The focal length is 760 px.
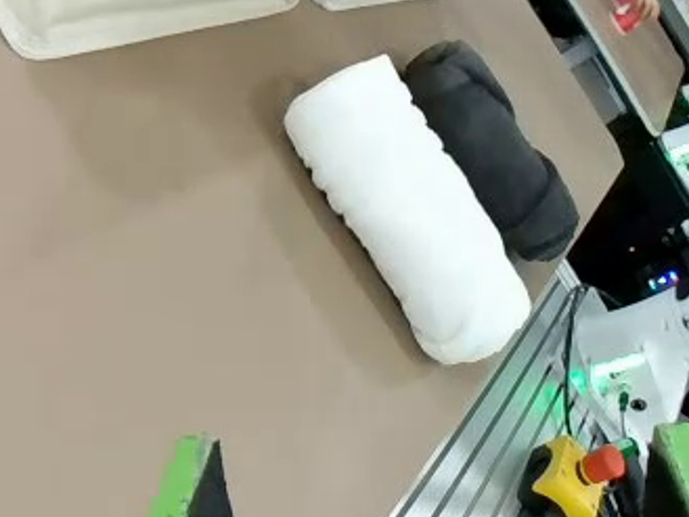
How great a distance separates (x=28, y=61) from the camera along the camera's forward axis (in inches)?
14.85

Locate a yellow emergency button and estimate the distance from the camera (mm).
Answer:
[564,476], 761 mm

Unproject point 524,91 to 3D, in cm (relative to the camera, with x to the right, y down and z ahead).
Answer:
(22.0, -20.7, 89.8)

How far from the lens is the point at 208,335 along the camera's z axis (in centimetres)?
39.4

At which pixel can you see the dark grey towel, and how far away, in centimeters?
[491, 145], 62.1 centimeters

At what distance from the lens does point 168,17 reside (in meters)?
0.447

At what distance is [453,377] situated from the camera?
0.535 meters

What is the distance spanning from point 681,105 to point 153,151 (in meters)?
2.377

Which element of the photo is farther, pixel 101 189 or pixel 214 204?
pixel 214 204

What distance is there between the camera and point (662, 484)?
127 millimetres

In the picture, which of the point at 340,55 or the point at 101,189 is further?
the point at 340,55

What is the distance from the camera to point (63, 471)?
0.303 m

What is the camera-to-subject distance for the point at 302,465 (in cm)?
40.1

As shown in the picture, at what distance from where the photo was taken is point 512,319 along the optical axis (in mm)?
490

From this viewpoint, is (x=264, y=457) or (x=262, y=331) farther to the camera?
(x=262, y=331)

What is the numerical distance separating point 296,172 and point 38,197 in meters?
0.197

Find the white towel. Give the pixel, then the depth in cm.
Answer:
(405,216), 48.2 cm

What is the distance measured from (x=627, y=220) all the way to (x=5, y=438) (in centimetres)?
215.6

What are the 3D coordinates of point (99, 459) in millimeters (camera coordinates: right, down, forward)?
(-110, 89, 318)

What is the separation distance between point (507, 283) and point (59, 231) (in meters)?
0.285
